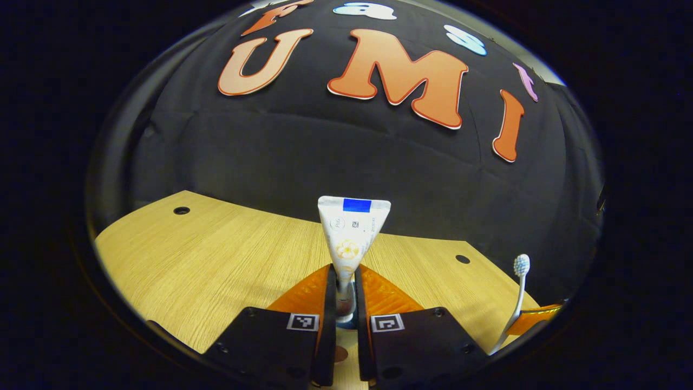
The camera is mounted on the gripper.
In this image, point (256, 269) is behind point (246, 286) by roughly 2.0 in.
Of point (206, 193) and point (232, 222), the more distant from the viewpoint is point (206, 193).
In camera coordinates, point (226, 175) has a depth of 18.0 in.
